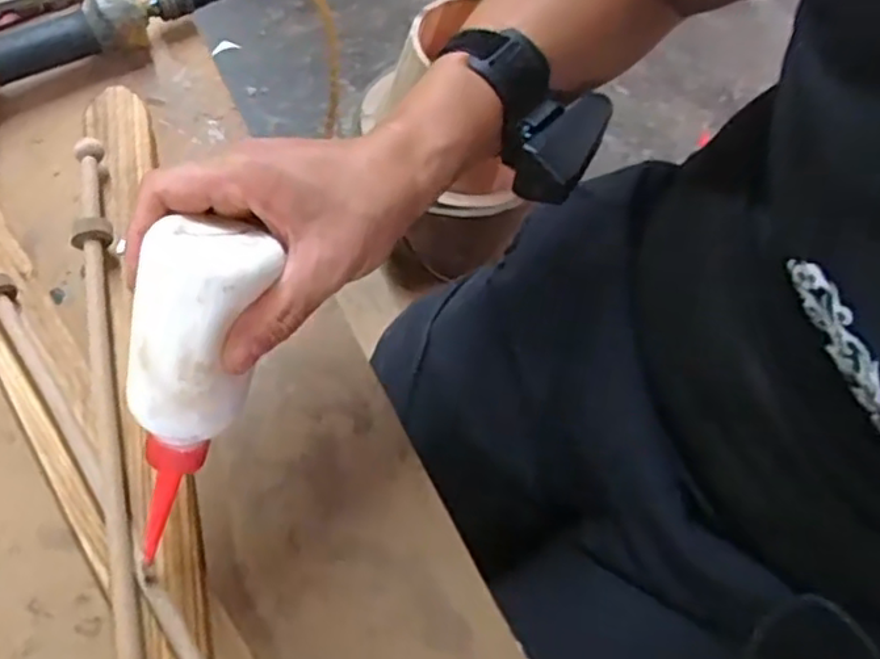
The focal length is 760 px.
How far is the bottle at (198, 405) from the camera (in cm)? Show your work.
Opposite edges: (246, 222), (144, 566)
Physical span ≈ 16.6 cm
Span in the image = sqrt((246 - 144)^2 + (566 - 222)^2) = 359 px
Distance = focal length * physical span / span in the image = 760 * 16.6 / 359 = 35.1 cm
